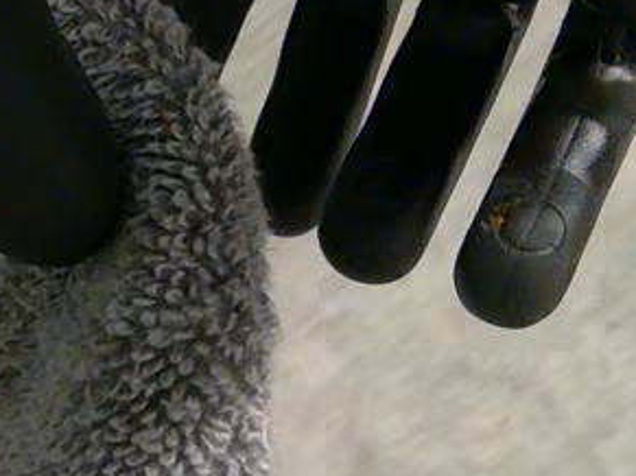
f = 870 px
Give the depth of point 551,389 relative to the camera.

Point 551,389 appears at a camera distance of 0.646 metres.

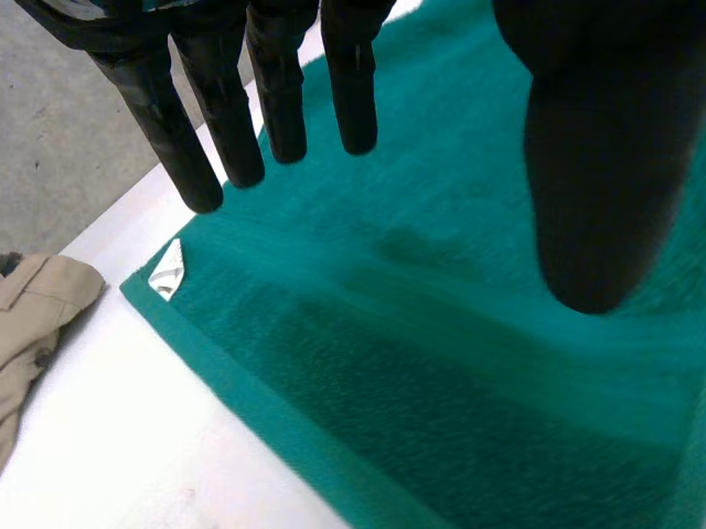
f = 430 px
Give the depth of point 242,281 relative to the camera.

Point 242,281 appears at a camera distance of 0.281 metres.

